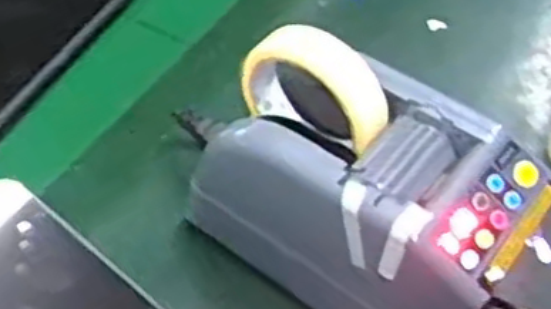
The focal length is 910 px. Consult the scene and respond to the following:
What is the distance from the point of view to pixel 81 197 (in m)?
0.67

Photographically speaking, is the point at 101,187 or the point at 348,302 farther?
the point at 101,187

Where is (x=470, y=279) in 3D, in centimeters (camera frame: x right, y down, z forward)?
(10.7, 6.8, 49.5)

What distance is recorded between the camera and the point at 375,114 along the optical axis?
1.772 ft

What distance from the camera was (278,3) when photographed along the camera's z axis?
0.81m

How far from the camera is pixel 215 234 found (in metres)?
0.62

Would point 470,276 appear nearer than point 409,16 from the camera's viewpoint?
Yes

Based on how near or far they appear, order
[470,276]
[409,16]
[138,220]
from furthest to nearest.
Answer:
[409,16], [138,220], [470,276]

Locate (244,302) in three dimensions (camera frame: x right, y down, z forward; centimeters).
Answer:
(-2.1, 10.1, 62.6)

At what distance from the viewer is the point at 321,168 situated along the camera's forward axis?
0.52 m

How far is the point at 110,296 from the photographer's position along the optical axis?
344mm

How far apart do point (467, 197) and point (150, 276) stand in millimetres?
235

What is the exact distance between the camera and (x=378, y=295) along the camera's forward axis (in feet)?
1.78

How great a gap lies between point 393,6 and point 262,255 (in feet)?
1.06

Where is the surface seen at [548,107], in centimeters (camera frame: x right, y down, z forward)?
(23.2, -4.0, 76.7)

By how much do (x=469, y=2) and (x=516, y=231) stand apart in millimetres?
349

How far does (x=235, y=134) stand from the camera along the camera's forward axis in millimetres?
562

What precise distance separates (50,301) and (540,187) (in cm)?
31.0

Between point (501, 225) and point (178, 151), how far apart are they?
0.27 metres

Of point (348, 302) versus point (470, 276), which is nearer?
point (470, 276)

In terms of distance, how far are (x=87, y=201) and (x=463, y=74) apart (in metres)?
0.35

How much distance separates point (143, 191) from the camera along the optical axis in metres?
0.66

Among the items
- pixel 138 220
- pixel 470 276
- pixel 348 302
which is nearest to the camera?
pixel 470 276
